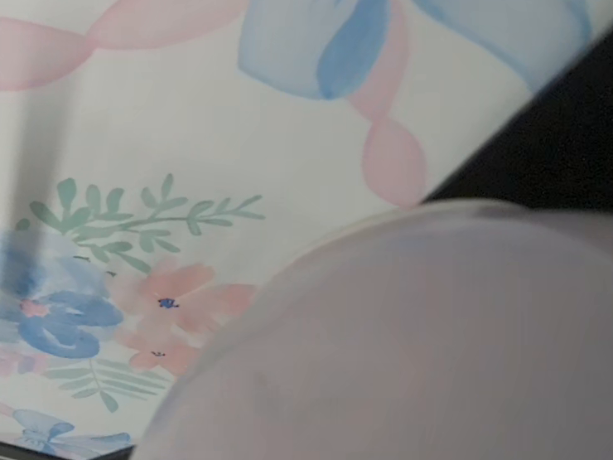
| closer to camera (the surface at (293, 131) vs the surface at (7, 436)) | The surface at (293, 131). |
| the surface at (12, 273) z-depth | 32 cm. |
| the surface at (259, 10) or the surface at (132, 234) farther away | The surface at (132, 234). |
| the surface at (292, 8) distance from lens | 19 cm. |
